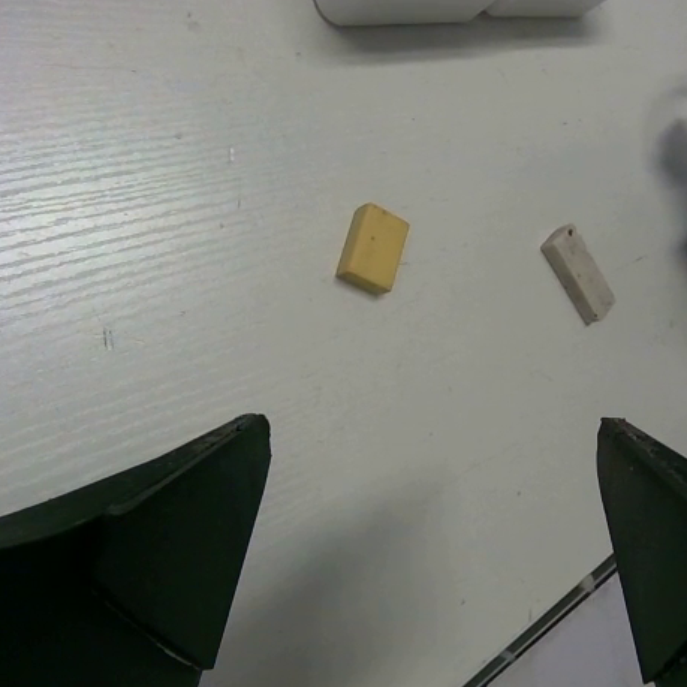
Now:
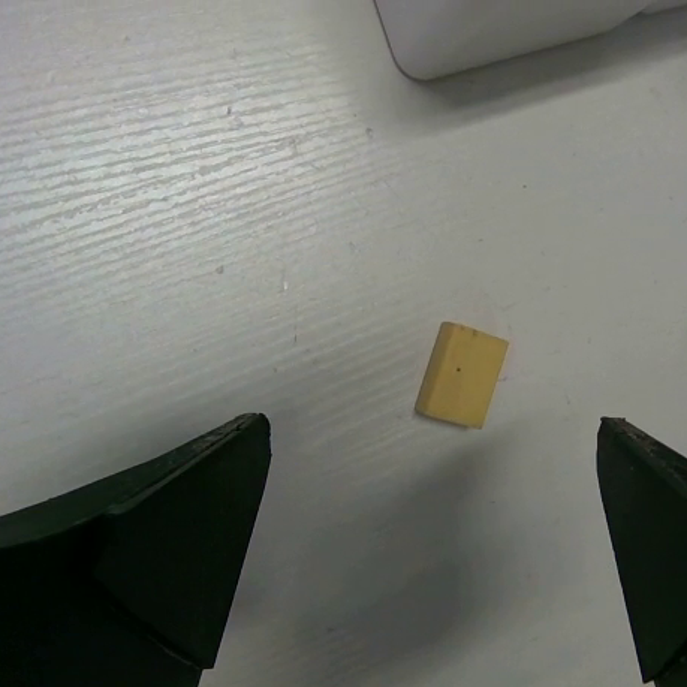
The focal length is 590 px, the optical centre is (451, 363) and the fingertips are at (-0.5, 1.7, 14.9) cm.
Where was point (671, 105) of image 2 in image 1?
[512, 83]
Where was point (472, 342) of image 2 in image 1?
[382, 218]
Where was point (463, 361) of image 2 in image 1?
[376, 232]
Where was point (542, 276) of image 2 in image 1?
[429, 187]
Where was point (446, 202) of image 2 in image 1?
[357, 119]
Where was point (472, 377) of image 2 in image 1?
[383, 246]
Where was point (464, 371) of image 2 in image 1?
[377, 240]
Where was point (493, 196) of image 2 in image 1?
[391, 121]
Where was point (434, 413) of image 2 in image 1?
[355, 271]
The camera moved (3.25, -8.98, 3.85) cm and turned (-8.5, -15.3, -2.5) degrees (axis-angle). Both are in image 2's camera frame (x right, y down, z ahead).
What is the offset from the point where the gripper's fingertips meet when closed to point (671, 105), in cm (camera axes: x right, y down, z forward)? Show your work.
Match in image 1: (512, 83)
Lens distortion: small
With the camera's turn undone = (512, 83) rotated by (8.5, 15.3, 2.5) degrees = (711, -53)
Disparity in y = -53 - 105 = -158 px
Pixels from centre = -53 - 363 = -416 px
Depth = (focal length * move down - pixels from centre * move ahead) / disparity = (590 * (-8.98) - (-416) * 3.85) / (-158) = (-5298.2 - (-1601.6)) / (-158) = -3696.6 / (-158) = 23.4 cm
Right of the camera = (x - centre x) * depth / focal length = (671 - 451) * 23.4 / 590 = 8.7 cm
Down from the camera = (y - centre y) * depth / focal length = (105 - 363) * 23.4 / 590 = -10.2 cm
Offset = (right, down, depth) - fingertips = (8.7, -10.2, 23.4) - (-0.5, 1.7, 14.9) = (9.2, -11.9, 8.5) cm
If I closed now, would that point be between the fingertips? no
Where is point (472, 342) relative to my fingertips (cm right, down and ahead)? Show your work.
Match in image 1: (382, 218)
Lens distortion: small
With the camera's turn undone = (382, 218) rotated by (8.5, 15.3, 2.5) degrees = (550, 120)
Disparity in y = 120 - 342 = -222 px
Pixels from centre = 120 - 363 = -243 px
Depth = (focal length * move down - pixels from centre * move ahead) / disparity = (590 * (-8.98) - (-243) * 3.85) / (-222) = (-5298.2 - (-935.55)) / (-222) = -4362.65 / (-222) = 19.7 cm
Right of the camera = (x - centre x) * depth / focal length = (472 - 451) * 19.7 / 590 = 0.7 cm
Down from the camera = (y - centre y) * depth / focal length = (342 - 363) * 19.7 / 590 = -0.7 cm
Offset = (right, down, depth) - fingertips = (0.7, -0.7, 19.7) - (-0.5, 1.7, 14.9) = (1.2, -2.4, 4.8) cm
If I closed now, would that point be between the fingertips? no
